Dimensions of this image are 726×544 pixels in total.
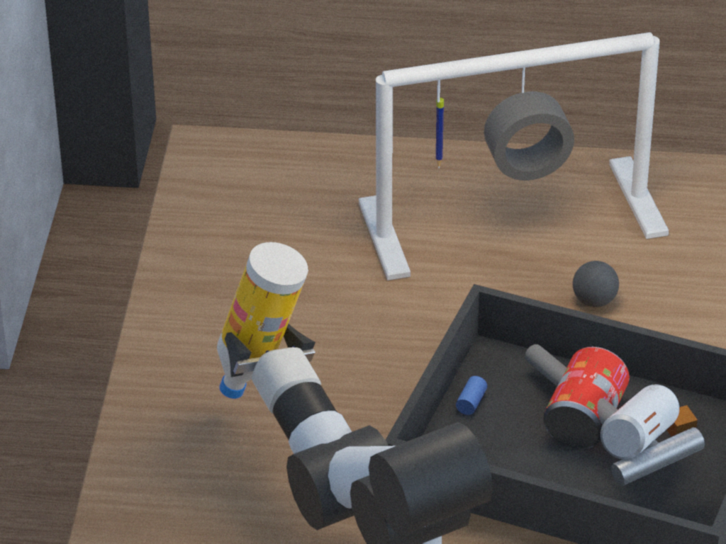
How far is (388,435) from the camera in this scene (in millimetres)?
3018

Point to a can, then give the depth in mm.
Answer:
(639, 421), 2951 mm

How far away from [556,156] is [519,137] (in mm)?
1314

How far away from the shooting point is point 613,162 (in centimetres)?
350.2

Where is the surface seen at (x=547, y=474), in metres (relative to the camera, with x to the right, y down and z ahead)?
(0.217, 0.238, 3.070)

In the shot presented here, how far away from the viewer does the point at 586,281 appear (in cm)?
326.2

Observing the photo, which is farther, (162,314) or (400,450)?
(162,314)

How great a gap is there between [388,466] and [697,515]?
1.701ft

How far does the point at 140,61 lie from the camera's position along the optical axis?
4451mm

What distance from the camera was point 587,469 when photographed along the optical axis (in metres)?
3.076

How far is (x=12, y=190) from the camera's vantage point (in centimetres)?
411.5

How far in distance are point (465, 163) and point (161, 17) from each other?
151.8cm

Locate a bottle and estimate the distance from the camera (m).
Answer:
(261, 307), 2.984 m

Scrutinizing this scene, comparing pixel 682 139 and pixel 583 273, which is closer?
pixel 583 273

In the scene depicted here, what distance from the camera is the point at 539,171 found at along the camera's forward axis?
3.322 m

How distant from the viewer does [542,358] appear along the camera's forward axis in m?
3.161

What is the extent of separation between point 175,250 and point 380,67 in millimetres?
1467

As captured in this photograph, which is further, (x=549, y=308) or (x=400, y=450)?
(x=549, y=308)

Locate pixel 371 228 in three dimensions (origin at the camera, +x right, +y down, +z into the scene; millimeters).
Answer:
(11, -57, 3401)
